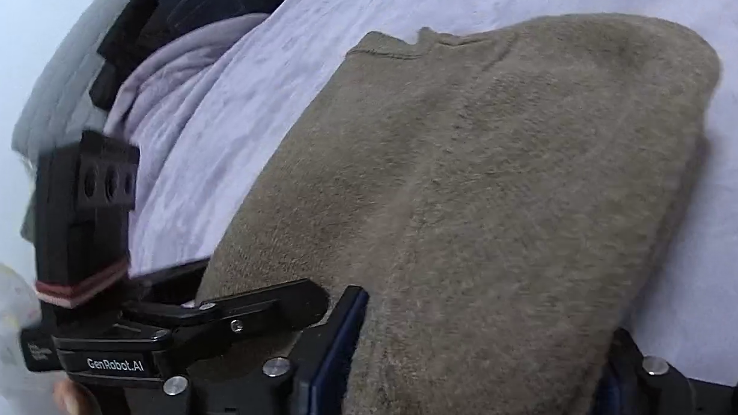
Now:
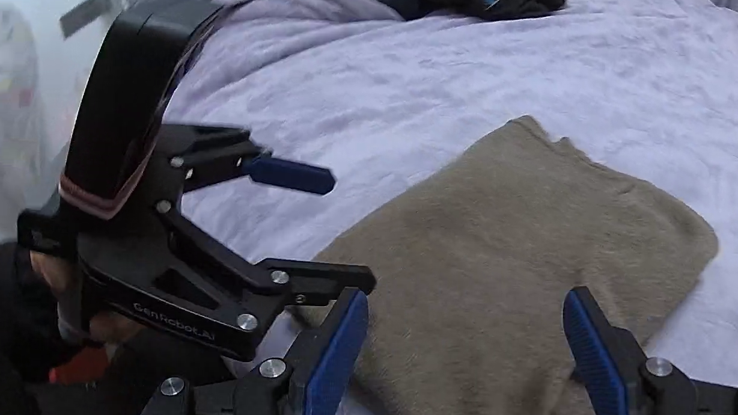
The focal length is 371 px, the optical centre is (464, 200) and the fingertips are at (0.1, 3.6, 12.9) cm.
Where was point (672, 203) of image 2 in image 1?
[591, 26]
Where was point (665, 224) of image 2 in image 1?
[587, 74]
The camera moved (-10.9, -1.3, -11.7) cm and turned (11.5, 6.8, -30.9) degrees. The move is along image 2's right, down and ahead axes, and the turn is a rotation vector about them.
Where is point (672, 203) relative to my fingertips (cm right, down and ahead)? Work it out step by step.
Match in image 1: (591, 26)
Lens distortion: too large to triangulate
Estimated depth ~ 27.0 cm
Right of the camera ~ 17.1 cm
Down from the camera ~ 0.3 cm
Offset = (right, down, depth) - fingertips = (17.1, 0.3, 27.0) - (0.1, 3.6, 12.9) = (17.0, -3.3, 14.1) cm
Between the fingers? no
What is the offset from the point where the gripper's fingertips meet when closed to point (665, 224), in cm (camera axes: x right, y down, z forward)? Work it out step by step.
Match in image 1: (587, 74)
Lens distortion: too large to triangulate
Estimated depth ~ 24.9 cm
Right of the camera ~ 15.1 cm
Down from the camera ~ 1.8 cm
Offset = (right, down, depth) - fingertips = (15.1, 1.8, 24.9) - (0.1, 3.6, 12.9) = (15.0, -1.8, 12.0) cm
Between the fingers? no
